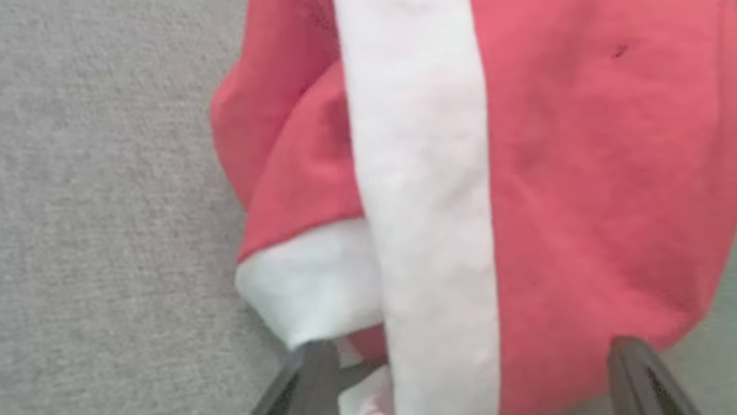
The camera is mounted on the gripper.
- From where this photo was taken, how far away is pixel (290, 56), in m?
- Approximately 0.155 metres
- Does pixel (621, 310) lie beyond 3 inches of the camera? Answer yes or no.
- Yes
